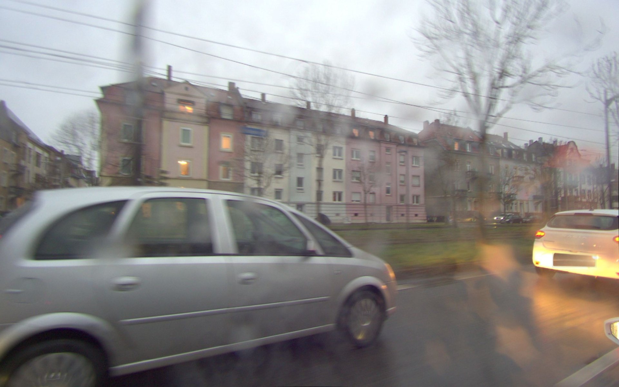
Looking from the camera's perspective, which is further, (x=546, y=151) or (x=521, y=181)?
(x=521, y=181)

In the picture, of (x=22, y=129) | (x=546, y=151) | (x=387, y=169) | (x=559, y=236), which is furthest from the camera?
(x=22, y=129)

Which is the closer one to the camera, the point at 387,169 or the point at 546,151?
the point at 546,151

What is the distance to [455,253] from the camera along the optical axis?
8.53 meters

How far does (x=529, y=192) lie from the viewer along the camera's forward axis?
67457 millimetres

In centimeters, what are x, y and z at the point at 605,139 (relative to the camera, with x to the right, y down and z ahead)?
(1434, -265, 1548)

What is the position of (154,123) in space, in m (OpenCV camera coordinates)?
(-17.23, -7.59, 34.68)

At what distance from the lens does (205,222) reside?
271 cm

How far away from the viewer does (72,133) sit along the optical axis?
22.9 m

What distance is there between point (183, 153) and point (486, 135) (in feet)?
104

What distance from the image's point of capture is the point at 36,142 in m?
62.4

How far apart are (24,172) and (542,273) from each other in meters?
75.4

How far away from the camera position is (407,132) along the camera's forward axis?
5315 centimetres

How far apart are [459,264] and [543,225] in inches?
85.9

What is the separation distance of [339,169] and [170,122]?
23.0 m

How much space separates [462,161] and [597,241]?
188 ft

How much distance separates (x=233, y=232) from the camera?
2.78 meters

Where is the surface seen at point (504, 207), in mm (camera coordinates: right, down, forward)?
(38739, 2173, 63794)

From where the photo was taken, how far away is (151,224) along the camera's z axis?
2496 millimetres

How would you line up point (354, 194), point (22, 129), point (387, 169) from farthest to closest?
1. point (22, 129)
2. point (387, 169)
3. point (354, 194)

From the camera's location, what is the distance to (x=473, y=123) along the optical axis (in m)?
10.2

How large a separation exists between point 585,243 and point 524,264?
1.15 metres
